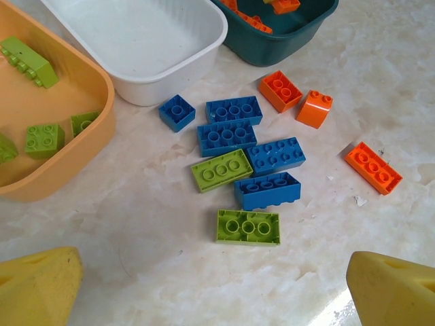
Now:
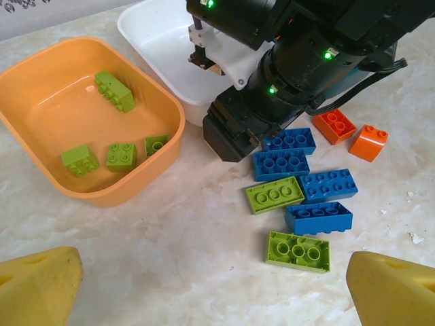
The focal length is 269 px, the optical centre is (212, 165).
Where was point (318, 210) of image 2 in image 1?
[267, 183]
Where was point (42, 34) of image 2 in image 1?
out of view
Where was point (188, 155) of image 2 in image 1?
[125, 134]
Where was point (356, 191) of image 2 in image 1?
[304, 159]
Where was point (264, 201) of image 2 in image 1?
[210, 178]
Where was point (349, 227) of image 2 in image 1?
[298, 197]
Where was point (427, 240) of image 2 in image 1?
[369, 201]
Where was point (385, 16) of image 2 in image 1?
moved
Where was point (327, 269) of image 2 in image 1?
[277, 242]
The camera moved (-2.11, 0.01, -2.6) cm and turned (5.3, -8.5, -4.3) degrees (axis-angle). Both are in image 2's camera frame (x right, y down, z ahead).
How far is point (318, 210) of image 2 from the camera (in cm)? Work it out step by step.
Same point in image 1: (267, 183)
Lens distortion: small
Without the rotation = (267, 183) rotated by (-5.3, 8.5, 4.3) degrees = (309, 215)
Parallax in x = 309 - 318 = -9 px, too small to triangulate
Depth: about 29.8 cm
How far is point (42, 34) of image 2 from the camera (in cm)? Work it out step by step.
Same point in image 1: out of view, so can't triangulate
Depth: about 48.0 cm
